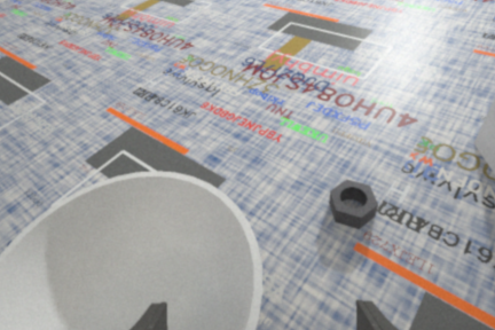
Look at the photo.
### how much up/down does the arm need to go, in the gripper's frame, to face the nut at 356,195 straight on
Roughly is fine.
up by 4 cm

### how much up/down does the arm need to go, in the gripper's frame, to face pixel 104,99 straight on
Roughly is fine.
up by 9 cm

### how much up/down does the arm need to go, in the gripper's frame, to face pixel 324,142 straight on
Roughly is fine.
up by 6 cm

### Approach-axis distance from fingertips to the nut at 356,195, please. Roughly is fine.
around 5 cm

